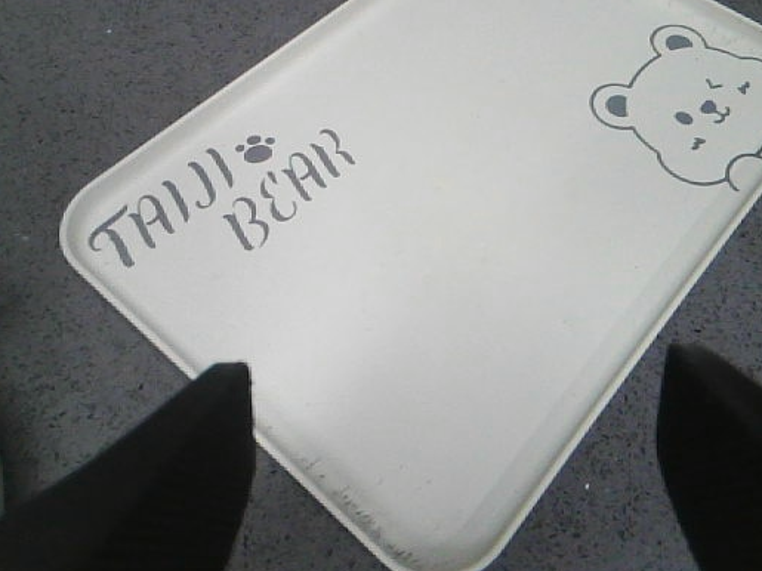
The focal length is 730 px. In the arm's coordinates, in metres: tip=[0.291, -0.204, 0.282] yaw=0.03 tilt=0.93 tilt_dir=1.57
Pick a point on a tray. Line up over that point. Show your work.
Tray: pixel (444, 215)
Spot straight below the gripper: (417, 561)
Gap right in the image ≈ 0.010 m
Gap up in the image ≈ 0.168 m
Image right, in the arm's axes = (cos(yaw), sin(yaw)) = (cos(0.03), sin(0.03)) = (1.000, 0.030)
Image up, in the arm's axes = (-sin(yaw), cos(yaw)) = (-0.030, 1.000)
Move = gap right × image right + gap up × image up = 0.010 × (1.000, 0.030) + 0.168 × (-0.030, 1.000) = (0.005, 0.168) m
Goal = tip + move = (0.291, -0.204) + (0.005, 0.168) = (0.296, -0.036) m
Length of the move = √(0.005² + 0.168²) = 0.168 m
Already lined up (within 0.02 m)? 0.168 ≥ 0.02, so no
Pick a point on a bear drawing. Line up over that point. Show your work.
Bear drawing: pixel (700, 104)
Spot straight below the gripper: (417, 561)
Gap right in the image ≈ 0.162 m
Gap up in the image ≈ 0.249 m
Image right, in the arm's axes = (cos(yaw), sin(yaw)) = (cos(0.03), sin(0.03)) = (1.000, 0.030)
Image up, in the arm's axes = (-sin(yaw), cos(yaw)) = (-0.030, 1.000)
Move = gap right × image right + gap up × image up = 0.162 × (1.000, 0.030) + 0.249 × (-0.030, 1.000) = (0.155, 0.254) m
Goal = tip + move = (0.291, -0.204) + (0.155, 0.254) = (0.446, 0.050) m
Length of the move = √(0.155² + 0.254²) = 0.298 m
Already lined up (within 0.02 m)? 0.298 ≥ 0.02, so no
